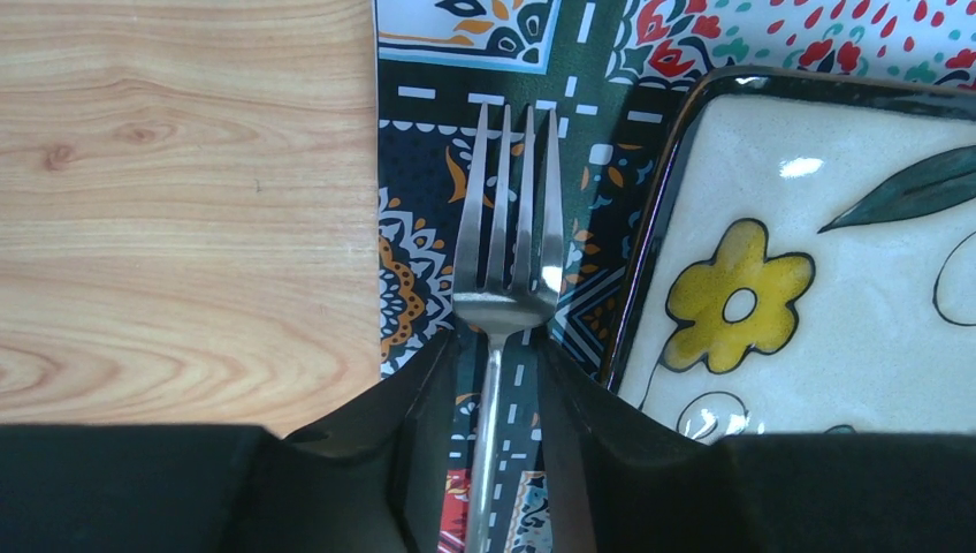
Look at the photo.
The colourful tile-patterned cloth placemat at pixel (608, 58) right of the gripper?
Answer: Yes
The square flowered plate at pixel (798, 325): left or right of the hand?
Answer: Right
Tell me how far the end effector's fingertips are from the fork.
Answer: 1.8 cm
How far must the end effector move forward until its tips are level with the colourful tile-patterned cloth placemat?
Answer: 3.0 cm
